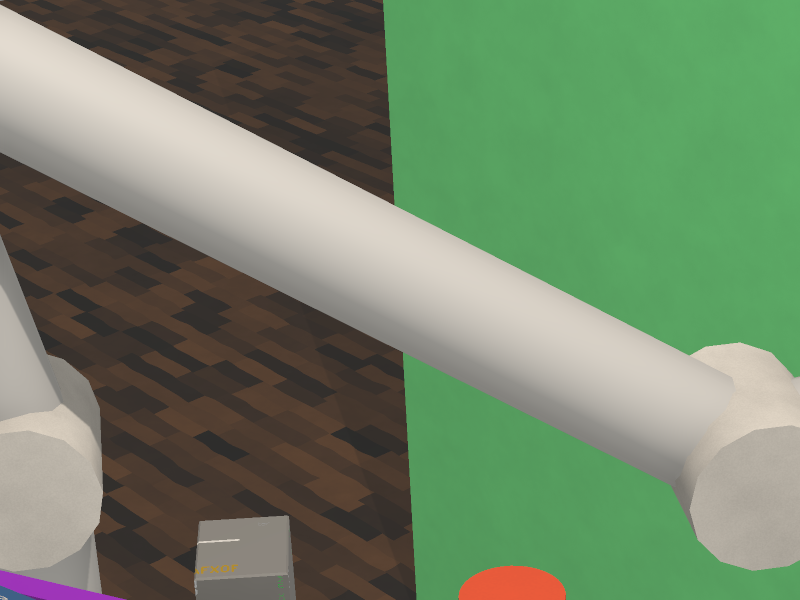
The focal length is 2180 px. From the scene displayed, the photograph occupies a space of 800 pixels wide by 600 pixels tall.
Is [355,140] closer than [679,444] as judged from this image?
No

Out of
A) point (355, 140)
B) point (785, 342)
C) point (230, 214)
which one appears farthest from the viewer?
point (355, 140)

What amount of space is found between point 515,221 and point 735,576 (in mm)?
391

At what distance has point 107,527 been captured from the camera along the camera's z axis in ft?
8.709

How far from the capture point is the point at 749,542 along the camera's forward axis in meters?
0.943

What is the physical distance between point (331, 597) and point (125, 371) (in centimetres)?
65.2

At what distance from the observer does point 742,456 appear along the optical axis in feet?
3.029

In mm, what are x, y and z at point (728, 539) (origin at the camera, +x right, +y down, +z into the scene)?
(142, 103, 940)

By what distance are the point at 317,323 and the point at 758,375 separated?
2.179m

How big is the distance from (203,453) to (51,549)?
1.833 metres

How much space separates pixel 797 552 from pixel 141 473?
1889mm

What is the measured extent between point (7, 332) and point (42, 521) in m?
0.088

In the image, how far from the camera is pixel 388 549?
2.579 metres

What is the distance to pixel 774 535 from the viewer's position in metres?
0.943

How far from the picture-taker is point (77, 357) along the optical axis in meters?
3.064

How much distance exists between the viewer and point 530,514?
87.06 inches

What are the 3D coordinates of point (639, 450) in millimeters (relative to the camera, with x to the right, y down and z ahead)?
(103, 65, 941)

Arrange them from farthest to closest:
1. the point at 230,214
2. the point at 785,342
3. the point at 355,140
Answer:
the point at 355,140 → the point at 785,342 → the point at 230,214

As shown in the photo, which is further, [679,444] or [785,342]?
[785,342]

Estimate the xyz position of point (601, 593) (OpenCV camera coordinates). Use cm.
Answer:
(20.0, 29.1, 216.2)

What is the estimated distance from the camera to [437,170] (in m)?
2.144

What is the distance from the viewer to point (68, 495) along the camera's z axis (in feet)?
3.166
